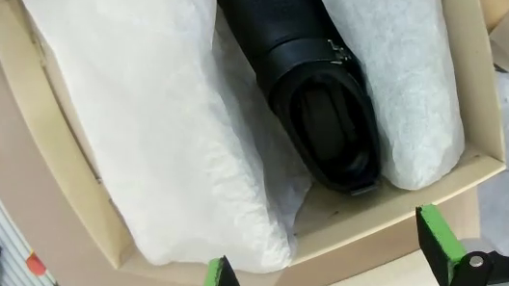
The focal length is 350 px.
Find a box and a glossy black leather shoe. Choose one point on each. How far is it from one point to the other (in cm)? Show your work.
Box: pixel (352, 219), depth ~ 28.3 cm
Glossy black leather shoe: pixel (309, 74), depth ~ 23.6 cm
Offset in the image plane ~ 12.0 cm
Depth offset = 28.3 - 23.6 = 4.7 cm
Total distance = sqrt(offset in the image plane**2 + depth offset**2) = sqrt(12.0**2 + 4.7**2) = 12.9 cm
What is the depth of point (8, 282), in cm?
52.1
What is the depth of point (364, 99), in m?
0.26
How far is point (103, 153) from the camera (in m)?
0.29
